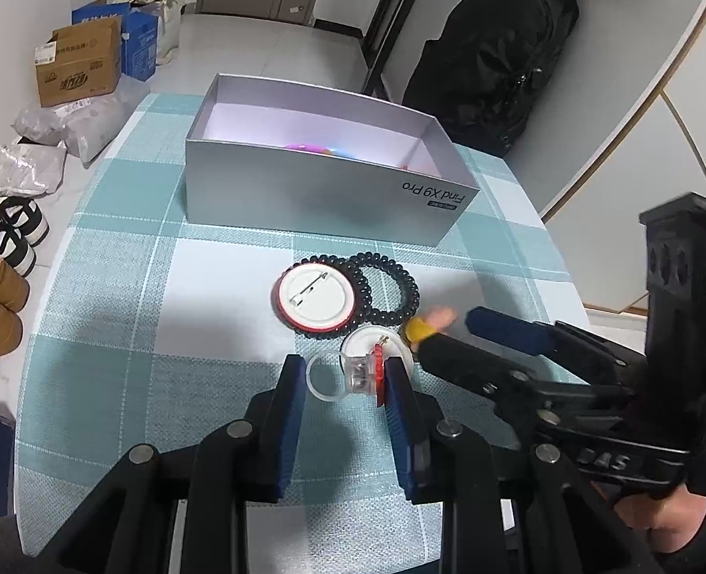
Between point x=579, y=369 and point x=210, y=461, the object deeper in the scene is point x=579, y=369.
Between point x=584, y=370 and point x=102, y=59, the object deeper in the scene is point x=102, y=59.
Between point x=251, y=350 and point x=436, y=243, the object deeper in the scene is point x=436, y=243.
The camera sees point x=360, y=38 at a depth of 188.7 centimeters.
